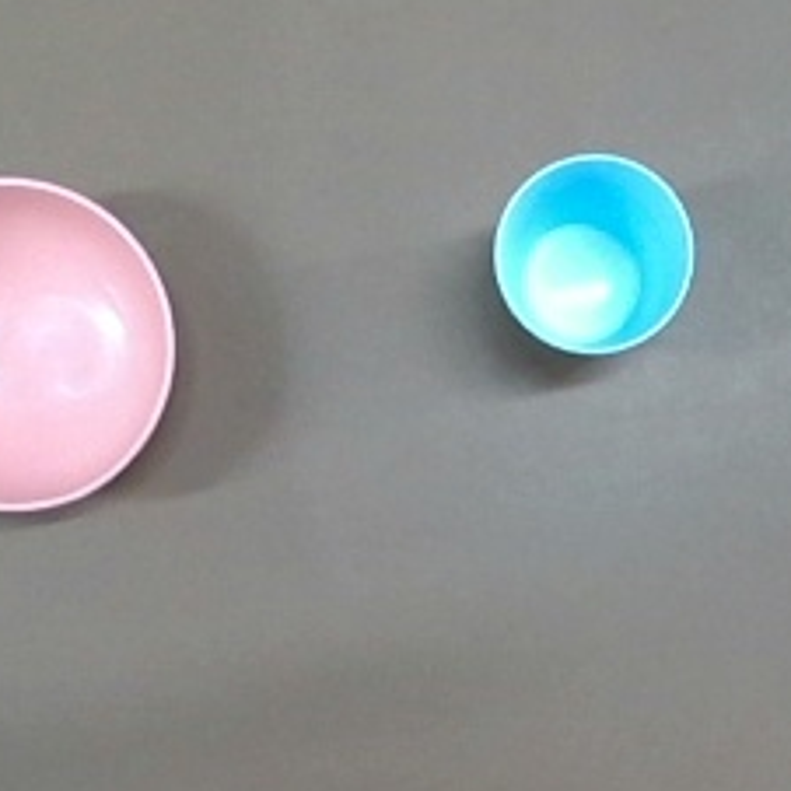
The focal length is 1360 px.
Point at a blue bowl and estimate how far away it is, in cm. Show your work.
Pixel: (596, 239)
Edges: (593, 155), (593, 355)
Apparent size = 355 - 155 = 200 px
True size ≈ 8.4 cm
Distance = focal length × true size / apparent size = 1360 × 8.4 / 200 = 57.1 cm
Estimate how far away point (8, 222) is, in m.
0.565
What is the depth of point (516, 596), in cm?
60.4
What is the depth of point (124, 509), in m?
0.600
